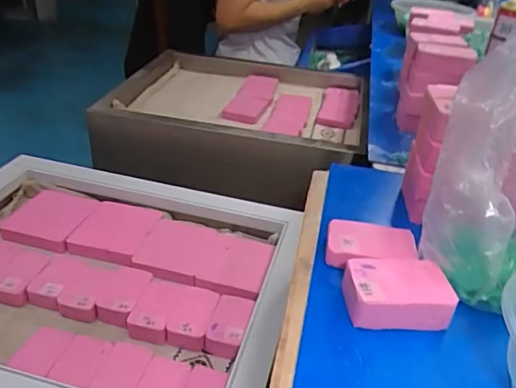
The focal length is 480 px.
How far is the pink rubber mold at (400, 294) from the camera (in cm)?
35.1
